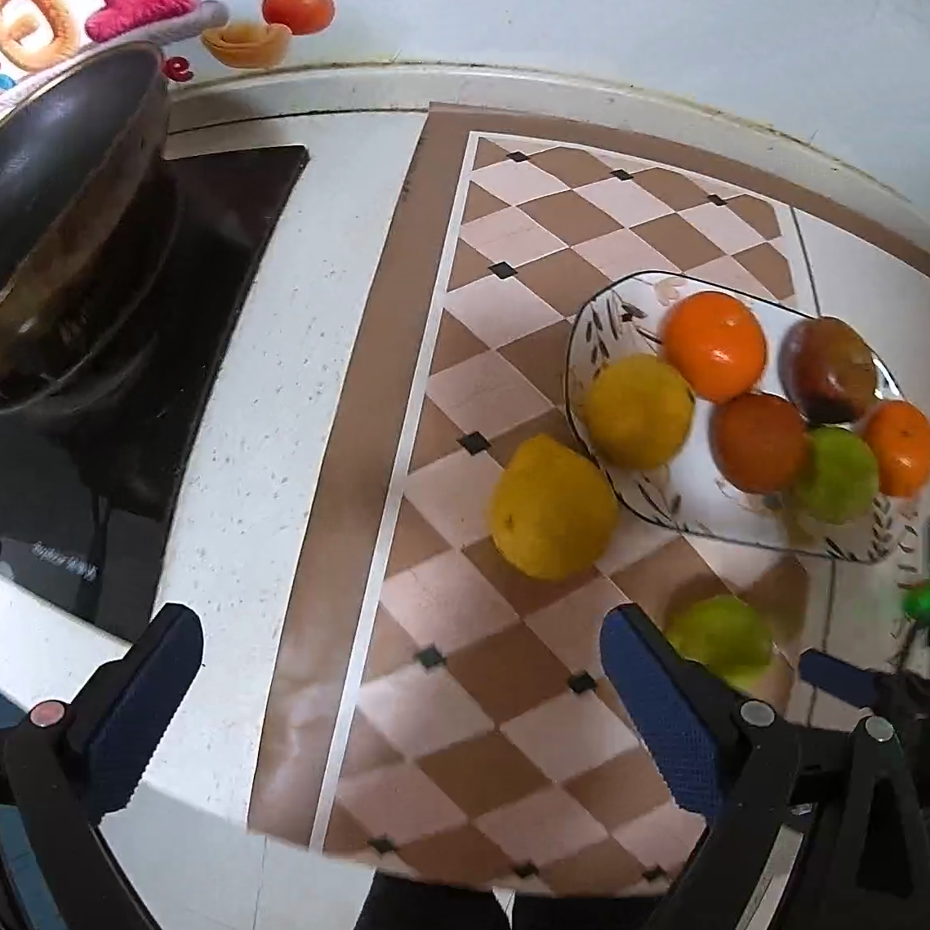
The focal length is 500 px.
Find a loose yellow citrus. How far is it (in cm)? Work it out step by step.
Location: (551, 509)
Edge pixels: (518, 571), (585, 456)
Apparent span = sqrt((585 - 518)**2 + (571 - 456)**2) = 133 px
Actual span ~ 6.0 cm
Depth = focal length * actual span / apparent span = 500 * 6.0 / 133 = 22.6 cm
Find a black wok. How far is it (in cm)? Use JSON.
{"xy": [12, 235], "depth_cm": 30.5}
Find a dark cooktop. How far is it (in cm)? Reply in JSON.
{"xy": [110, 398], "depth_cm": 31.6}
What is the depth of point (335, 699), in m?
0.250
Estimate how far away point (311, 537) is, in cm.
27.6
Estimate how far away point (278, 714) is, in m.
0.251
